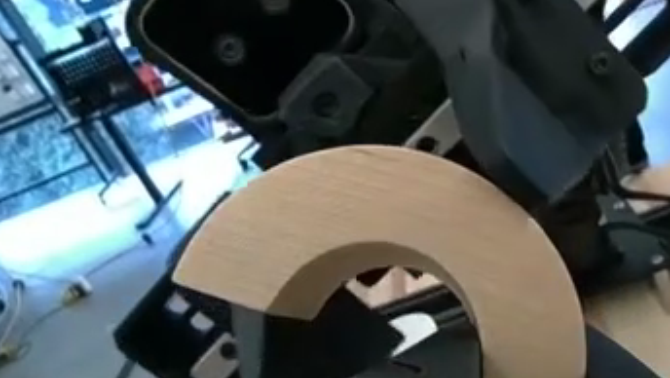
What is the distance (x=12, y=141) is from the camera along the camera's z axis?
465.2 centimetres

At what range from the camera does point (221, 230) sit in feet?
0.336

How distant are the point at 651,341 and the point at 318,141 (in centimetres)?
36.6

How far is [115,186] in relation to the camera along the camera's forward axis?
15.570 feet

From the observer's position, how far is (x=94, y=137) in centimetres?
458.6

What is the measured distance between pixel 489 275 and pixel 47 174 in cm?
501.5

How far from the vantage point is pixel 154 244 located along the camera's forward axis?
3.987 meters

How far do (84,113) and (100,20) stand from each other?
0.553 metres

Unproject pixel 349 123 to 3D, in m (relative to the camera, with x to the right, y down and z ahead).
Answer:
(0.005, -0.018, 0.183)

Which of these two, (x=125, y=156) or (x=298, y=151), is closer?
(x=298, y=151)

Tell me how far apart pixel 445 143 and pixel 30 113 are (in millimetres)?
4838

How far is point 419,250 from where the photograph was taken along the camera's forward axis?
0.095m

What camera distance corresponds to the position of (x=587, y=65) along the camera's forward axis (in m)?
0.146

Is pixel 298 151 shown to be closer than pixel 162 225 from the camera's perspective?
Yes

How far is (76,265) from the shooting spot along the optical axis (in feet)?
13.439

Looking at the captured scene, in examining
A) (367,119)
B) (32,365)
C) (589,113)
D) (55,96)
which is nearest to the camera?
(589,113)

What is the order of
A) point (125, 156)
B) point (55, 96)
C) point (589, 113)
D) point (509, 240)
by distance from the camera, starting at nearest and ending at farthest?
1. point (509, 240)
2. point (589, 113)
3. point (55, 96)
4. point (125, 156)

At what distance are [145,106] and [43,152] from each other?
0.823 m

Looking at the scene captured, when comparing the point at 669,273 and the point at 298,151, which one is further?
the point at 669,273

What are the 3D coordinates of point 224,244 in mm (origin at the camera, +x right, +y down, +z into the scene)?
(-16, 9, 102)

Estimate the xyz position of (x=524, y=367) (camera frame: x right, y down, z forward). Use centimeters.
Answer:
(2.7, 2.6, 8.6)

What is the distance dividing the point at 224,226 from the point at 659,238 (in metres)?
0.498

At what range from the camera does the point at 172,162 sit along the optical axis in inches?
185.59
